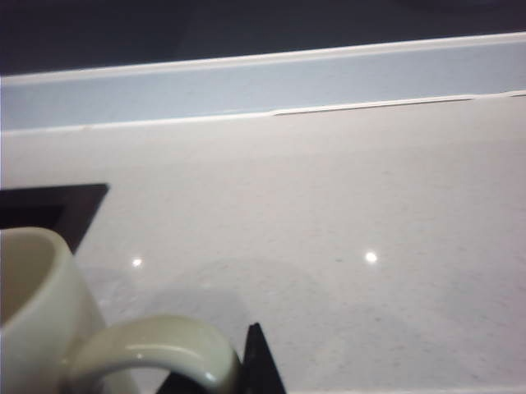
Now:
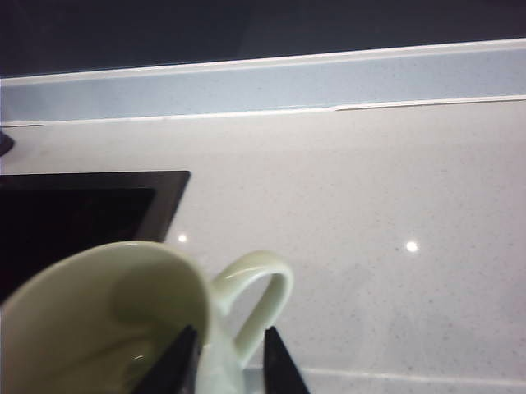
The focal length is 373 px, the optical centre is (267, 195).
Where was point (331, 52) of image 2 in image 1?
[266, 53]
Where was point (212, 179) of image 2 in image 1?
[134, 192]
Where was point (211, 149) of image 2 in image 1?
[136, 159]
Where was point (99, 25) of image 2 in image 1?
[5, 24]
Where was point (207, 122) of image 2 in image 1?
[133, 131]
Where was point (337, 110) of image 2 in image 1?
[276, 115]
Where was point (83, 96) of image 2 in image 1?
out of view
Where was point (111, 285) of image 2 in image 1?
out of view
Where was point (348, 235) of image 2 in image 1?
[286, 247]
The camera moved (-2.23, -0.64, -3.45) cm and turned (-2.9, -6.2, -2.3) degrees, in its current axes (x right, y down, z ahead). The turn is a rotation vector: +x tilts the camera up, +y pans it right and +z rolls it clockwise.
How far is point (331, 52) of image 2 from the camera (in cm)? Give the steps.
In image 1: (266, 53)
Lens distortion: small
Corrected for the turn = (266, 53) rotated by (2.9, 6.2, 2.3) degrees = (313, 31)
Shift in y = 31 − 52 = -21 px
Pixels from centre = 31 − 195 = -164 px
Depth = (focal length × move down − pixels from centre × move ahead) ÷ shift = (373 × (-0.64) − (-164) × (-3.45)) ÷ (-21) = (-238.72 − 565.8) ÷ (-21) = -804.52 ÷ (-21) = 38.3 cm
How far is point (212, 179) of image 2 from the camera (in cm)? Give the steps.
In image 1: (134, 192)
Lens distortion: small
Corrected for the turn = (134, 192) rotated by (2.9, 6.2, 2.3) degrees = (178, 169)
Shift in x = 178 − 212 = -34 px
Pixels from centre = 178 − 267 = -89 px
Depth = (focal length × move right − pixels from centre × move ahead) ÷ shift = (373 × (-2.23) − (-89) × (-3.45)) ÷ (-34) = (-831.79 − 307.05) ÷ (-34) = -1138.84 ÷ (-34) = 33.5 cm
